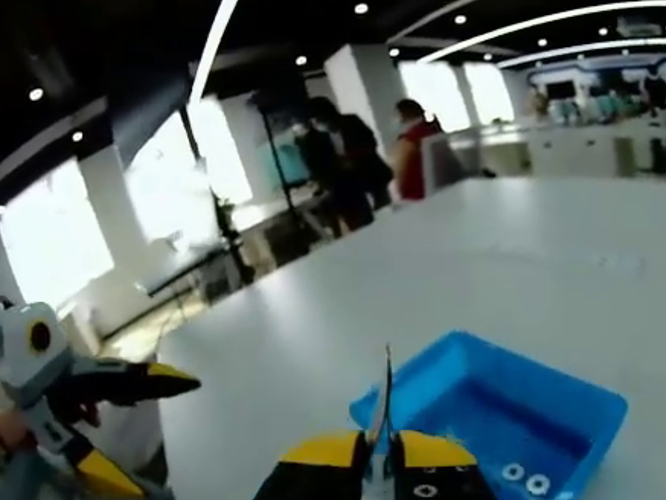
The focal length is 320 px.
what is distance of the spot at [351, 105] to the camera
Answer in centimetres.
396.5 cm.
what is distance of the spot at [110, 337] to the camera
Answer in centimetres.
351.0 cm.
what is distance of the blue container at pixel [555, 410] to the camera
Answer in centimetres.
17.5 cm.
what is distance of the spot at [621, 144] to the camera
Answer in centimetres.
167.0 cm.
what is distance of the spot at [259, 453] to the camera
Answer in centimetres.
27.0 cm.
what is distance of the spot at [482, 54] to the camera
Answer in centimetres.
472.5 cm.
